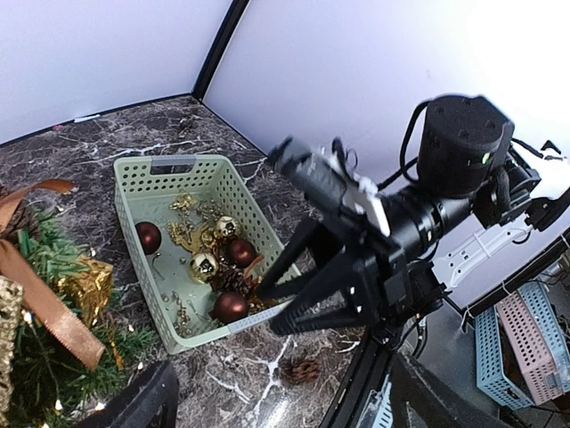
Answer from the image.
1. Suppose a lens blur is added that grows stronger with distance from the camera. Which of the brown pine cone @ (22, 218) or the dark red ball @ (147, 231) would be less blurred?
the brown pine cone
2. In a depth visualization where nearer surfaces are drawn brighter, which would appear brighter, the dark red ball or the brown pine cone?
the brown pine cone
